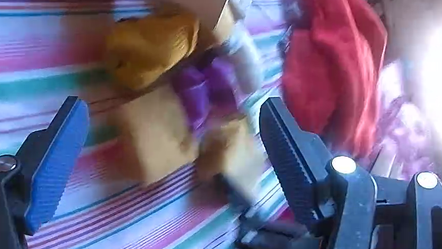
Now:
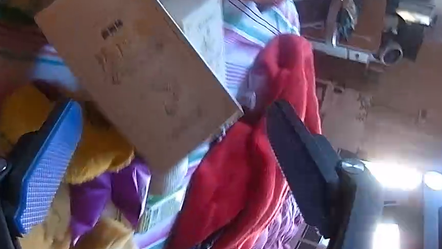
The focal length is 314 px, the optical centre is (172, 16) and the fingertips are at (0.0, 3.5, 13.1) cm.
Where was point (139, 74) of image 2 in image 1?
out of view
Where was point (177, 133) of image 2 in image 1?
out of view
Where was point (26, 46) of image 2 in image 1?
[104, 4]
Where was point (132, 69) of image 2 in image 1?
out of view
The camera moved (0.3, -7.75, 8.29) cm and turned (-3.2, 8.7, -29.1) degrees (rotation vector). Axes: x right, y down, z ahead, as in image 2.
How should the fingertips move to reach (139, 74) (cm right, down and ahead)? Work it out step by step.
Match in image 1: out of view, so can't triangulate
Depth: about 13.7 cm
Right of the camera = (x - centre x) * depth / focal length = (139 - 172) * 13.7 / 314 = -1.4 cm
Down from the camera = (y - centre y) * depth / focal length = (74 - 16) * 13.7 / 314 = 2.5 cm
Offset = (right, down, depth) - fingertips = (-1.4, 2.5, 13.7) - (0.0, 3.5, 13.1) = (-1.4, -1.0, 0.6) cm
Between the fingers? maybe
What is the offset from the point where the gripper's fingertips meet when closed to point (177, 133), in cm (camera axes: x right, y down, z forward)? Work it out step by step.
Match in image 1: out of view, so can't triangulate
Depth: about 13.8 cm
Right of the camera: about 0.2 cm
Down from the camera: about 5.4 cm
Offset = (right, down, depth) - fingertips = (0.2, 5.4, 13.8) - (0.0, 3.5, 13.1) = (0.2, 1.9, 0.7) cm
Between the fingers? no
